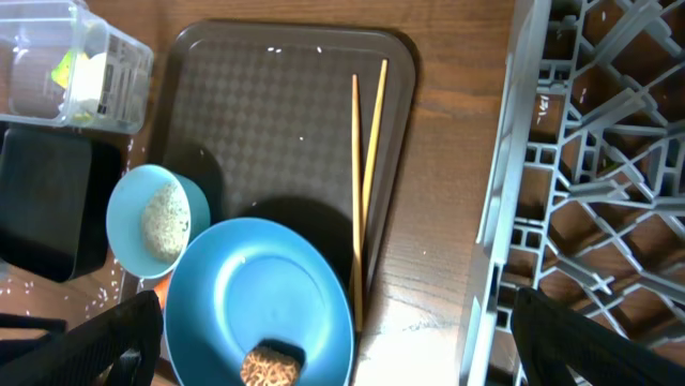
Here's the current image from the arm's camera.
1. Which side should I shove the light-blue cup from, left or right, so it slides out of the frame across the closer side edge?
right
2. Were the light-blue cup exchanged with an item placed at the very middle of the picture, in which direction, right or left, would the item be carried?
left
